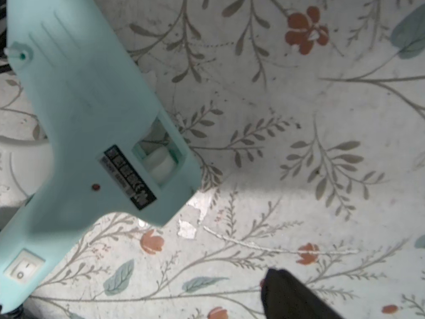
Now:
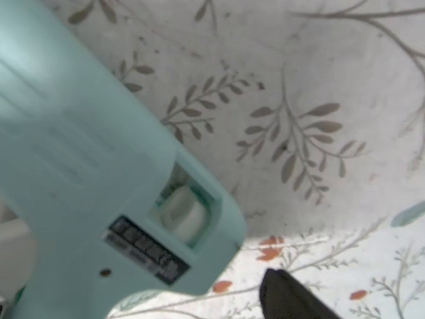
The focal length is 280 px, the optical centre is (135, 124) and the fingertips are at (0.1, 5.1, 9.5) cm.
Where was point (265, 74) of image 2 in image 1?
[301, 118]
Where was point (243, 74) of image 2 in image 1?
[285, 117]
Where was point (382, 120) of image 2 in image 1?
[397, 156]
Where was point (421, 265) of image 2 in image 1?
out of view
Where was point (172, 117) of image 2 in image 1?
[233, 144]
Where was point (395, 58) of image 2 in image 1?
[403, 110]
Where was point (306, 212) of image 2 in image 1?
[337, 226]
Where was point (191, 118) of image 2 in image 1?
[247, 146]
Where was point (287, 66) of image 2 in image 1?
[317, 113]
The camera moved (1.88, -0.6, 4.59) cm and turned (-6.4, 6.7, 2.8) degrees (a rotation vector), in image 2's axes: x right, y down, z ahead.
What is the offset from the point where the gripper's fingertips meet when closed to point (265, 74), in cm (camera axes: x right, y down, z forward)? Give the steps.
Same point in image 1: (301, 118)
Lens distortion: small
Without the rotation = (301, 118) rotated by (6.4, -6.7, -2.8) degrees = (260, 81)
Disparity in y = 81 - 74 = 7 px, too small to triangulate
Depth ≈ 9.0 cm
Right of the camera = (x - centre x) × depth / focal length = (265 - 135) × 9.0 / 280 = 4.2 cm
Down from the camera = (y - centre y) × depth / focal length = (74 - 124) × 9.0 / 280 = -1.6 cm
Offset = (right, down, depth) - fingertips = (4.2, -1.6, 9.0) - (0.1, 5.1, 9.5) = (4.1, -6.7, -0.5) cm
Would the fingertips close on that exact spot? no
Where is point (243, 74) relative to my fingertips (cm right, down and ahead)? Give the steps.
Same point in image 1: (285, 117)
Lens distortion: small
Without the rotation = (285, 117) rotated by (6.4, -6.7, -2.8) degrees = (245, 80)
Disparity in y = 80 - 74 = 6 px, too small to triangulate
Depth ≈ 8.9 cm
Right of the camera = (x - centre x) × depth / focal length = (243 - 135) × 8.9 / 280 = 3.4 cm
Down from the camera = (y - centre y) × depth / focal length = (74 - 124) × 8.9 / 280 = -1.6 cm
Offset = (right, down, depth) - fingertips = (3.4, -1.6, 8.9) - (0.1, 5.1, 9.5) = (3.3, -6.7, -0.6) cm
Would the fingertips close on that exact spot? no
